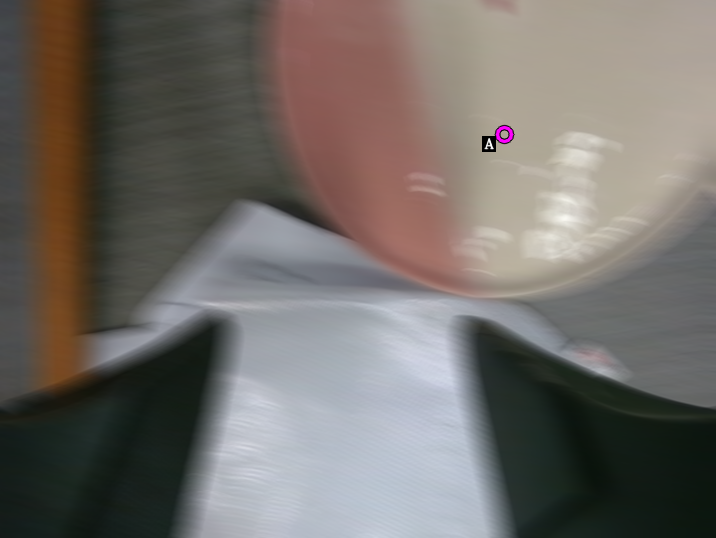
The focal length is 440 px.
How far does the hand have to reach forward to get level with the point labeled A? Roughly 9.5 cm.
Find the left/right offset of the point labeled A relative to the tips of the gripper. 7.1 cm to the right.
